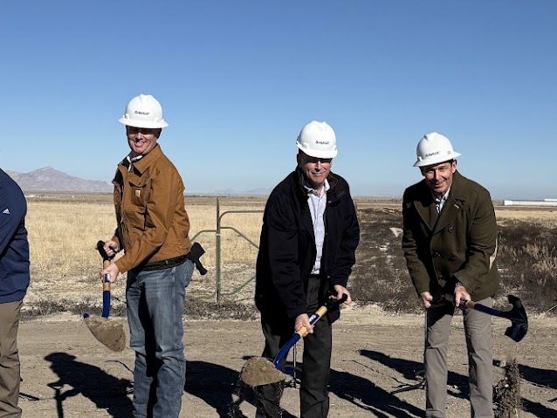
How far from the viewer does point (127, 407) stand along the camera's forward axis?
6.98m

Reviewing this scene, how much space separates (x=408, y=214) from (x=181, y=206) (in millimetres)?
1629

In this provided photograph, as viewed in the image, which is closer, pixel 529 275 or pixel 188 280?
pixel 188 280

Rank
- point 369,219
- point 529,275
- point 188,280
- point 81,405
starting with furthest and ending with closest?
point 369,219
point 529,275
point 81,405
point 188,280

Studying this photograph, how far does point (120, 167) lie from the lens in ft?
17.1

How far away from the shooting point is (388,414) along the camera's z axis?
22.1 feet

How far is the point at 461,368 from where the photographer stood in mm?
8489

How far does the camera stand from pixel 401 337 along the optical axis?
1036cm

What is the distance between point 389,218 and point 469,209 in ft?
132

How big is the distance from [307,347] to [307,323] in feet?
1.21

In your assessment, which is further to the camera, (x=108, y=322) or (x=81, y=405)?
(x=81, y=405)

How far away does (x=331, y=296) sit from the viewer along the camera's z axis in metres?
5.41

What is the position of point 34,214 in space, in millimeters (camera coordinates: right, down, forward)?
(-15127, 327, 49767)

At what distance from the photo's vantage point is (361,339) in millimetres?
10200

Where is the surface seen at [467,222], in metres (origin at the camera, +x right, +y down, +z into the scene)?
(1.27, 0.09, 5.37)

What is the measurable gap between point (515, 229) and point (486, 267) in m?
29.7

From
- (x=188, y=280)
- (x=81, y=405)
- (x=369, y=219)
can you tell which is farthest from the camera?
(x=369, y=219)

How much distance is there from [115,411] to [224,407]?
0.93 metres

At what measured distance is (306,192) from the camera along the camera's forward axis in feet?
17.3

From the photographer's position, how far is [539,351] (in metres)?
9.43

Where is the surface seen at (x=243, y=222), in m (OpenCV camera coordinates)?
(-2.21, 0.82, 50.38)

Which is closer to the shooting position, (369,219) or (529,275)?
(529,275)

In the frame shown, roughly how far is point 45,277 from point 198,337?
7547mm
